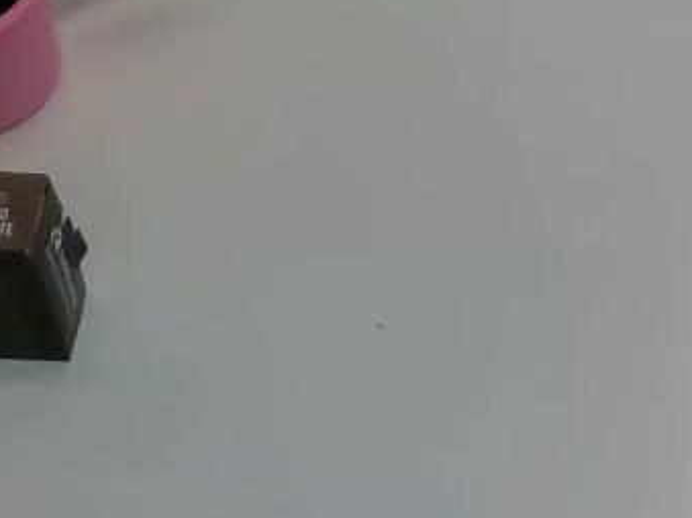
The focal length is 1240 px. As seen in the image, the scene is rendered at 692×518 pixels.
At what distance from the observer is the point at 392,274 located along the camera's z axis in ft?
1.551

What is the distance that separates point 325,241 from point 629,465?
0.470 ft

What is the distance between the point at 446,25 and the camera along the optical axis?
56.5 cm

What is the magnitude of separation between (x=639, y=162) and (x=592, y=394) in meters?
0.118

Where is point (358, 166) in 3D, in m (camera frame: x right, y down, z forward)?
(0.005, -0.038, 0.509)

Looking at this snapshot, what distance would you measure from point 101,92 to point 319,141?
0.098m

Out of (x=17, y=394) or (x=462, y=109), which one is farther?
(x=462, y=109)

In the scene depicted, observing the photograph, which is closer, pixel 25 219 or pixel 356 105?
pixel 25 219

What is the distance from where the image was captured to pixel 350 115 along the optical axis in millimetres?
528

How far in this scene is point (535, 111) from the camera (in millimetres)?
530

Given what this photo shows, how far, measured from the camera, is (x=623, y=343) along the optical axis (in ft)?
1.485

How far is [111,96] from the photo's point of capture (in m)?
0.533

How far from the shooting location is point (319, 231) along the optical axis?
0.486 meters

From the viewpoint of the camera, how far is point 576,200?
49.8 cm

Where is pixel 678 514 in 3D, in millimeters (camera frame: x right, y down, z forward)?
(109, 84, 408)

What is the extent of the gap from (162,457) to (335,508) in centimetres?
6.2

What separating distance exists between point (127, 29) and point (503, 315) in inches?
8.77

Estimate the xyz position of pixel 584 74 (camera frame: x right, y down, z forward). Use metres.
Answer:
(0.103, -0.079, 0.545)

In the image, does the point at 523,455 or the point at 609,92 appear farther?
the point at 609,92

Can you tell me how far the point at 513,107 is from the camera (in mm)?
532

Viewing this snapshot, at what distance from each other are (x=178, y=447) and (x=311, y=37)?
8.55 inches
